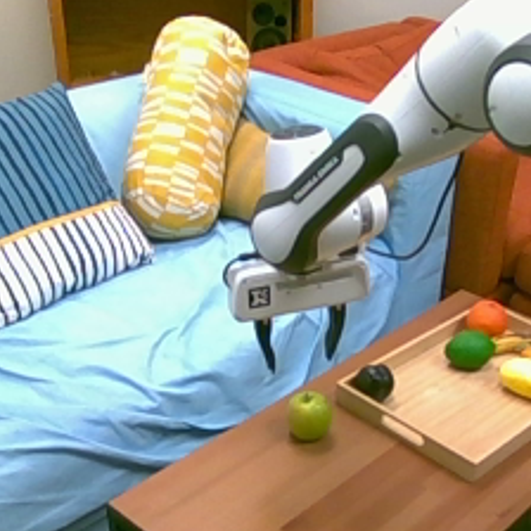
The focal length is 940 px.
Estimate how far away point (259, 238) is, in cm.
110.8
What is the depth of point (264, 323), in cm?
130.9
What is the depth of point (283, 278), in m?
1.272
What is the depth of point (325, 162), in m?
1.010
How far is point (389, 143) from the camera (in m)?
0.956
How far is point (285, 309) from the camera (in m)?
1.299
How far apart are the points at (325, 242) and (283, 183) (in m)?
0.127
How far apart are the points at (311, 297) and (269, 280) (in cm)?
7.1
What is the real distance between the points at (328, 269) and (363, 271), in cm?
5.3
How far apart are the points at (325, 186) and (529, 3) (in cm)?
27.6
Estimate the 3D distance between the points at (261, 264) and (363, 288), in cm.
15.4
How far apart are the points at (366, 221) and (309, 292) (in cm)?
18.7
